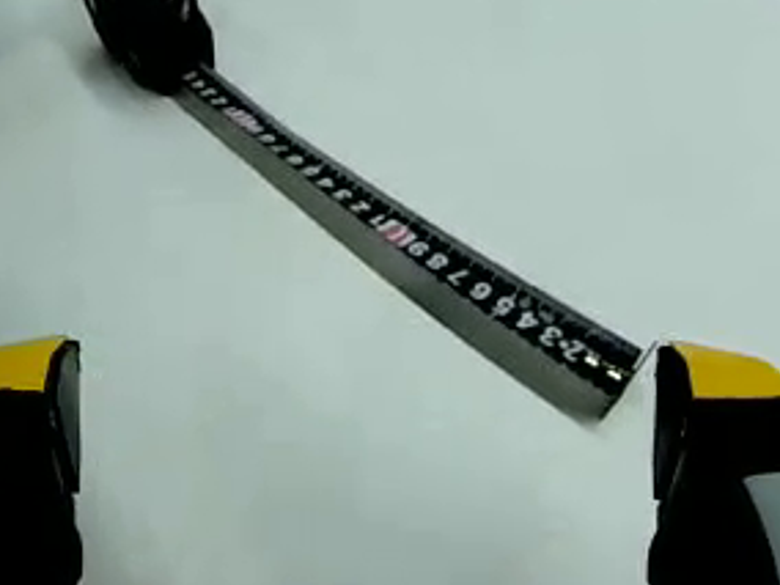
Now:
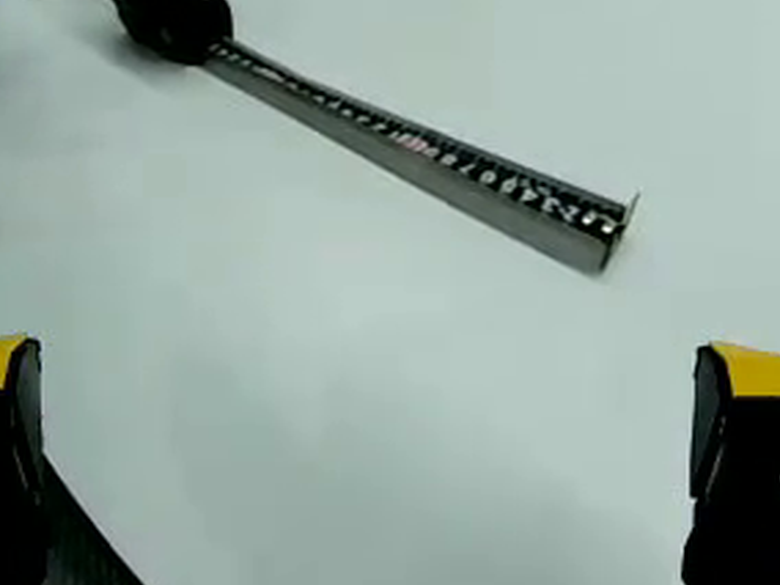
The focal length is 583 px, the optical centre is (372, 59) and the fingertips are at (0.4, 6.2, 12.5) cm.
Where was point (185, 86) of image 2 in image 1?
[154, 110]
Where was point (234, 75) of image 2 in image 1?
[205, 114]
